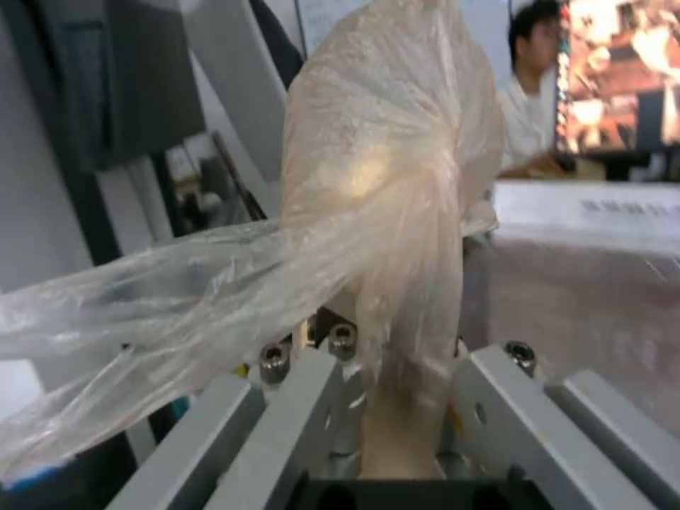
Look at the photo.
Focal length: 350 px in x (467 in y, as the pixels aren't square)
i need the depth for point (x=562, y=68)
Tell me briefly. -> It's about 95.8 centimeters away.
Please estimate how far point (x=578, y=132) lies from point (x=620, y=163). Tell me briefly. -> My estimate is 11.7 centimeters.
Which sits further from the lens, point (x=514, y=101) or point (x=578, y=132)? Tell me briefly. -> That's point (x=514, y=101).
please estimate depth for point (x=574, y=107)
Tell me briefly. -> Its depth is about 95.0 centimeters.
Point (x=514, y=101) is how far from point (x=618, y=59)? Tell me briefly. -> That's roughly 73.7 centimeters.
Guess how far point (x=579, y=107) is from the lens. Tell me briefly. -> Somewhere near 94.1 centimeters.
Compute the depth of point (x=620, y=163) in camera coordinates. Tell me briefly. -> The camera is 89.6 centimeters from point (x=620, y=163).
